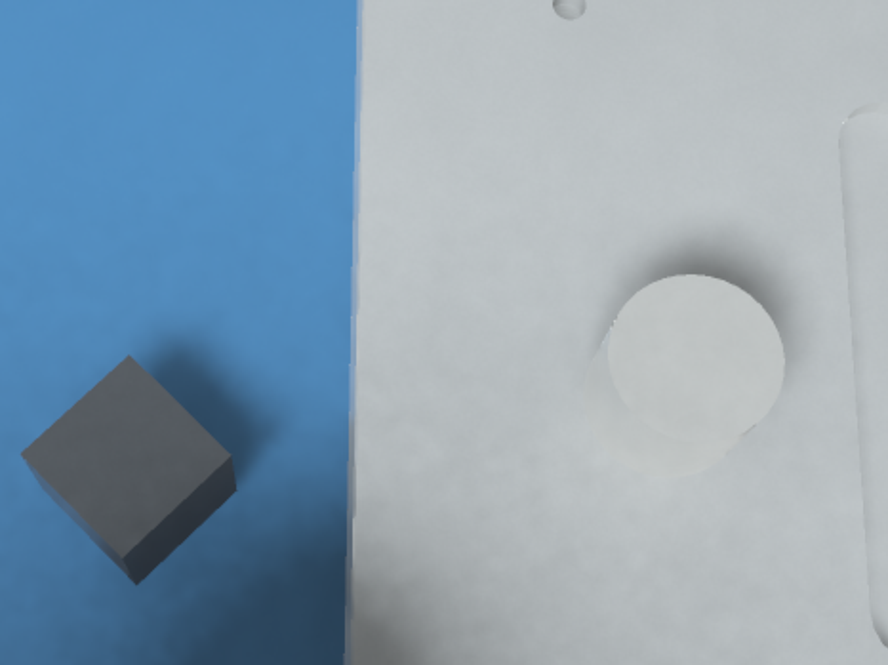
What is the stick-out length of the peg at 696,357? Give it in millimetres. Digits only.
24

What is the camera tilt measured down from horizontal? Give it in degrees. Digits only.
70

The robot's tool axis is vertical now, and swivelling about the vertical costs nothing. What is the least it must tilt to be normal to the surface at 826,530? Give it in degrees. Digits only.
0

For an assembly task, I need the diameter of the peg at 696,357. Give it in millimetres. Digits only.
30

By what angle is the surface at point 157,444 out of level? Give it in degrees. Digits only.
0

